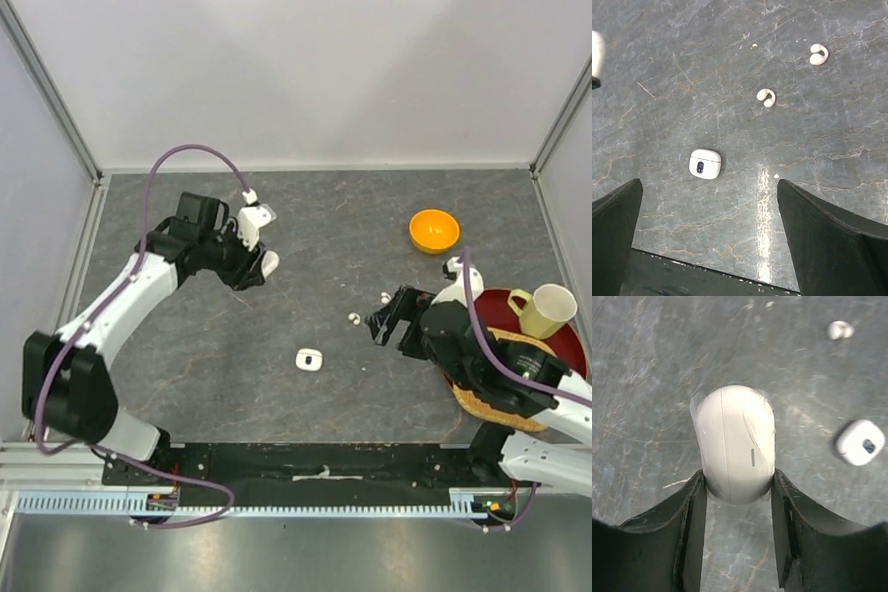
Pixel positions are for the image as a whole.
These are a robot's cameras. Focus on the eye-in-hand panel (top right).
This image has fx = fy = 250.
(1) what's the forward distance to the small square case at [705, 163] from the fingertips along the approach axis
Solution: 15 cm
